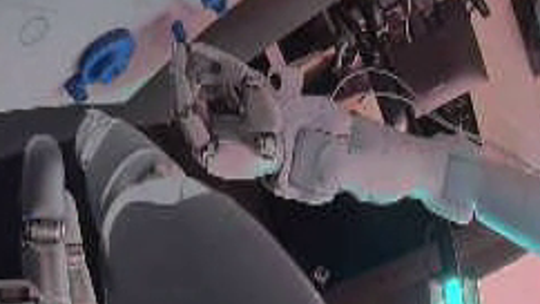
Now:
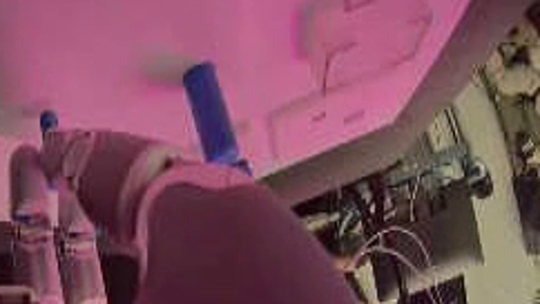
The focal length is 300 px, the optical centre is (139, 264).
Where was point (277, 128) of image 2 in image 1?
out of view
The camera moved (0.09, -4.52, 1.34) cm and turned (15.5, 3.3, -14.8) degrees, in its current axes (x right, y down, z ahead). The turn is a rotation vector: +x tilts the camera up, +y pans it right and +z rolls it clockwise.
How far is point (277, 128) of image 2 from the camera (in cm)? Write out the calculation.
Same point in image 1: out of view, so can't triangulate
Depth: about 22.1 cm
